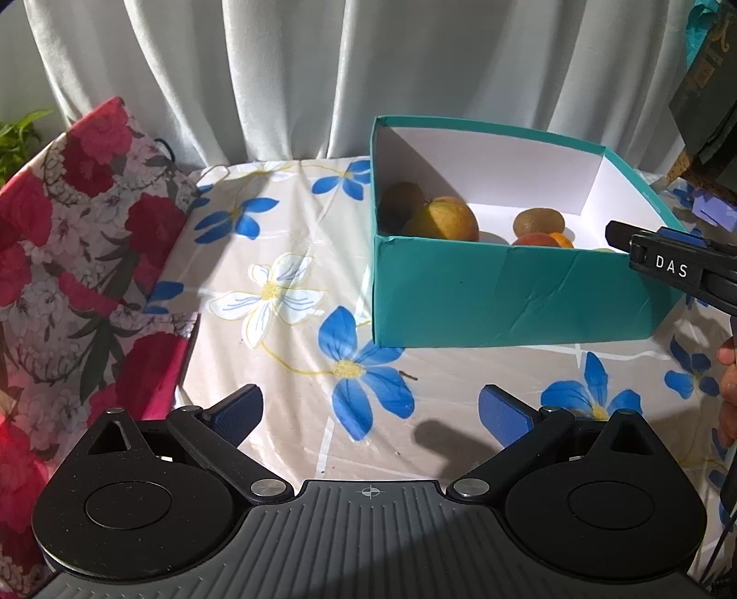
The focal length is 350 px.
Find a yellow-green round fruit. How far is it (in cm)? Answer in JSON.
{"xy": [446, 217], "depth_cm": 27.0}
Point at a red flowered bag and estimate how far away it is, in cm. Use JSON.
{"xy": [93, 217], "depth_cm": 25.6}
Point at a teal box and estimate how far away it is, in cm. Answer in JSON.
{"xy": [438, 292], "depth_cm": 21.4}
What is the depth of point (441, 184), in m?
0.377
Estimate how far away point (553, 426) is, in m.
0.076
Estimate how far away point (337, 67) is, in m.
0.364
